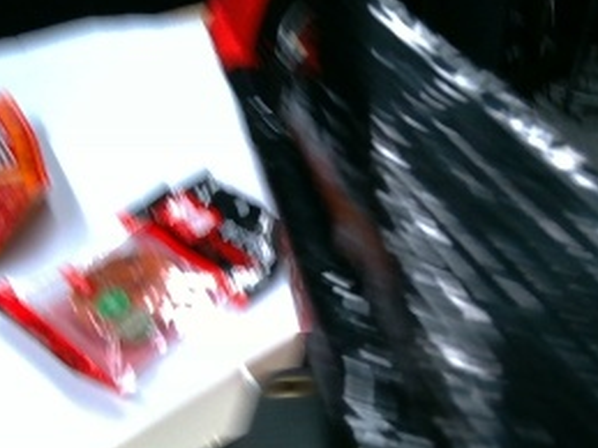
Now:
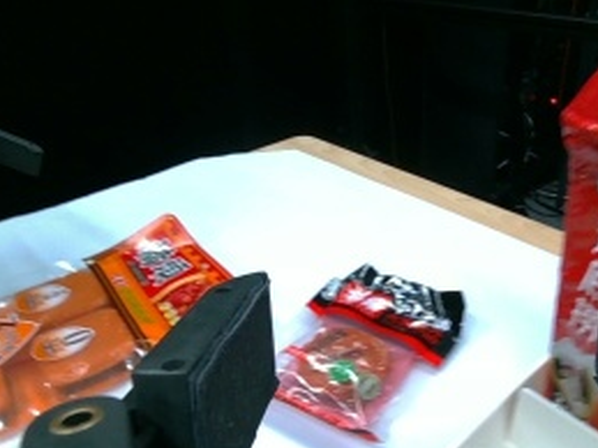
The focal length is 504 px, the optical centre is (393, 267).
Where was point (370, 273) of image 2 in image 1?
[207, 191]
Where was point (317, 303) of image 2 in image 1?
[136, 220]
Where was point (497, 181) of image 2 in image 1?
[503, 71]
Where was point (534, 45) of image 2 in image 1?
out of view
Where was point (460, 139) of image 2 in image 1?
[465, 19]
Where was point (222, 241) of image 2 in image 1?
[75, 132]
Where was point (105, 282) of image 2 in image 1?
out of view
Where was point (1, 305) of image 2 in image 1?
out of view
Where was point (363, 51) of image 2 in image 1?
out of view
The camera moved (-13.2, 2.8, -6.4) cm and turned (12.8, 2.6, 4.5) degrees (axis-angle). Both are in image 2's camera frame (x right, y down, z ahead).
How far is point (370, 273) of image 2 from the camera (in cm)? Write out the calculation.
In image 1: (207, 191)
Lens distortion: small
With the camera's turn undone = (207, 191) rotated by (-12.8, -2.6, -4.5) degrees = (181, 320)
Parallax in x = 181 - 370 = -189 px
Pixels from centre = 181 - 393 = -212 px
Depth = (focal length * move right - pixels from centre * move ahead) / parallax = (504 * (-13.2) - (-212) * (-6.4)) / (-189) = (-6652.8 - 1356.8) / (-189) = -8009.6 / (-189) = 42.4 cm
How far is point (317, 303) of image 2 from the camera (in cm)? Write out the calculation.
In image 1: (136, 220)
Lens distortion: small
With the camera's turn undone = (136, 220) rotated by (-12.8, -2.6, -4.5) degrees = (105, 355)
Parallax in x = 105 - 317 = -212 px
Pixels from centre = 105 - 393 = -288 px
Depth = (focal length * move right - pixels from centre * move ahead) / parallax = (504 * (-13.2) - (-288) * (-6.4)) / (-212) = (-6652.8 - 1843.2) / (-212) = -8496 / (-212) = 40.1 cm
